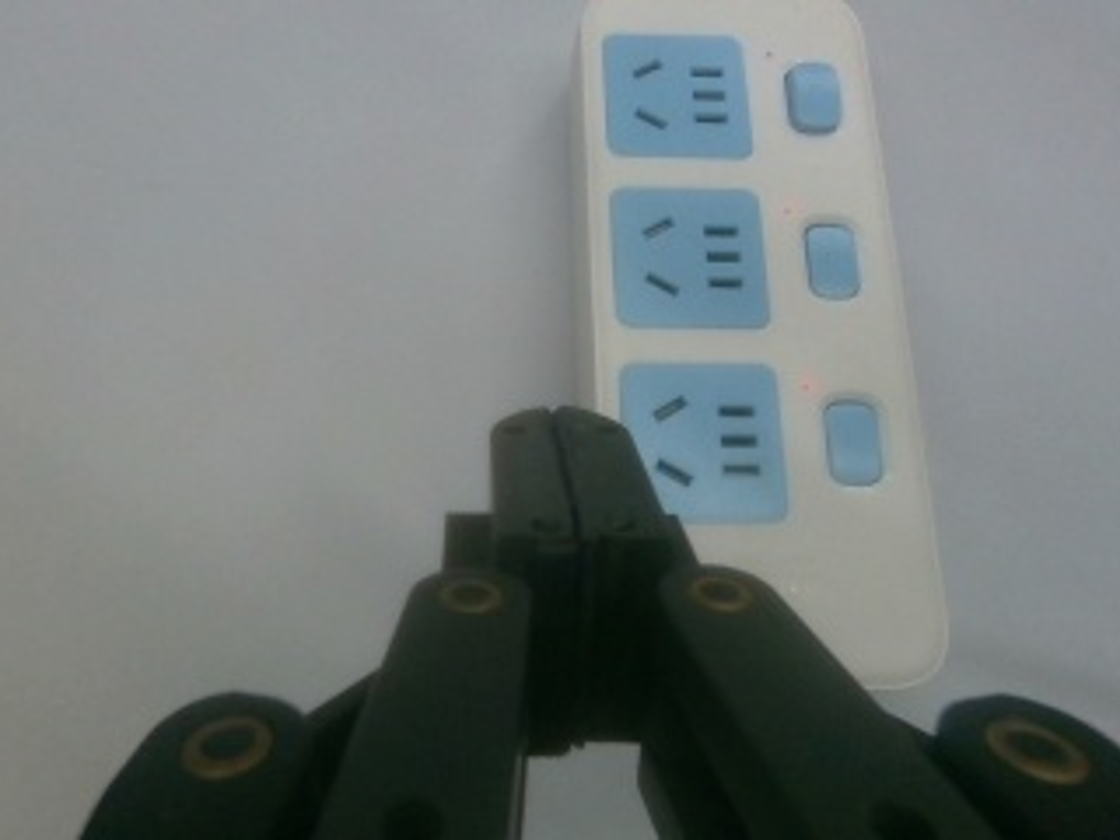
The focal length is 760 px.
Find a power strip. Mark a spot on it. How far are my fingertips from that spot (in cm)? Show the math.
Where the fingertips would meet: at (545, 463), depth ≈ 11.2 cm
Power strip: at (743, 264), depth ≈ 16.9 cm
Forward = object depth - fingertip depth = 16.9 - 11.2 = 5.7 cm
Right of the fingertips ≈ 4.9 cm
Down from the fingertips ≈ -4.1 cm
Total distance = √(forward² + right² + down²) = √(5.7² + 4.9² + (-4.1)²) = 8.6 cm
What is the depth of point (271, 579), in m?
0.179
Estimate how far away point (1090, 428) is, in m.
0.196
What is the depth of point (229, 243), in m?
0.198
